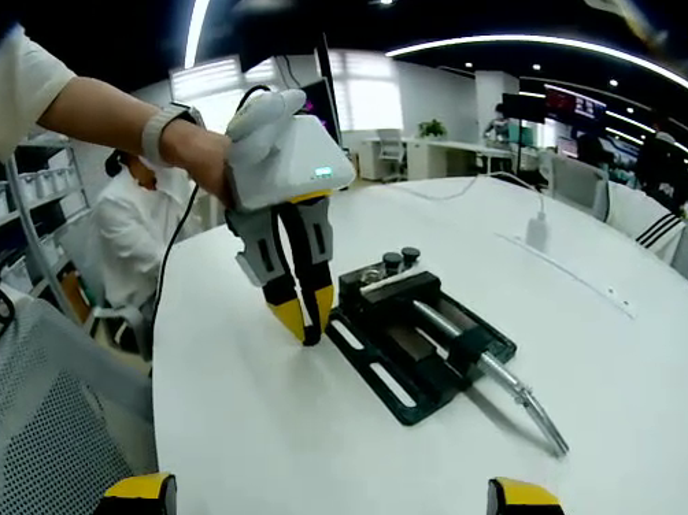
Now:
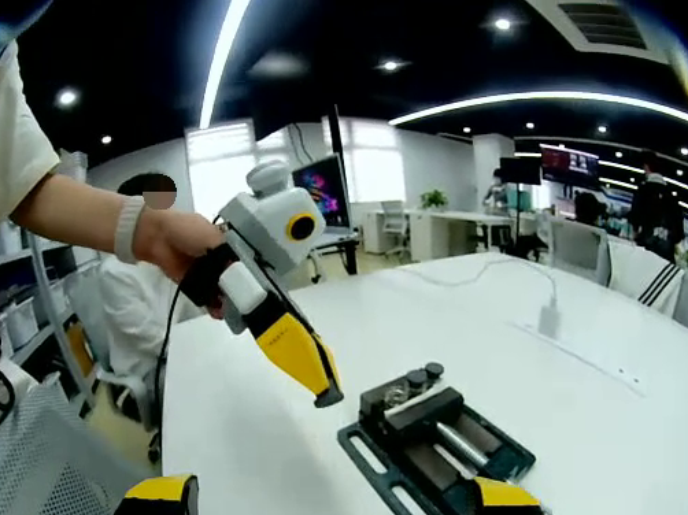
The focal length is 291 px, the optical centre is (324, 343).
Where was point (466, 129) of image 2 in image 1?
[468, 64]
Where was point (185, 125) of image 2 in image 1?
[170, 66]
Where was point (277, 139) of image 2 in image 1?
[266, 71]
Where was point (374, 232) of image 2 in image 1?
[370, 159]
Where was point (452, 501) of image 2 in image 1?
[425, 370]
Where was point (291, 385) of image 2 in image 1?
hidden
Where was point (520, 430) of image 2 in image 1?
[501, 323]
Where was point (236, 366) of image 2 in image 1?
[225, 272]
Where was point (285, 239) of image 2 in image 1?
moved
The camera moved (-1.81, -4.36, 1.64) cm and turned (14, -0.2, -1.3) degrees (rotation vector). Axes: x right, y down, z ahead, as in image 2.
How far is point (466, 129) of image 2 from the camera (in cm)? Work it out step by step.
Match in image 1: (468, 64)
Lens distortion: too large to triangulate
Estimated depth ≈ 402.0 cm
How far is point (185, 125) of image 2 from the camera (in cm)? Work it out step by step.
Match in image 1: (170, 66)
Lens distortion: too large to triangulate
Estimated depth ≈ 299.0 cm
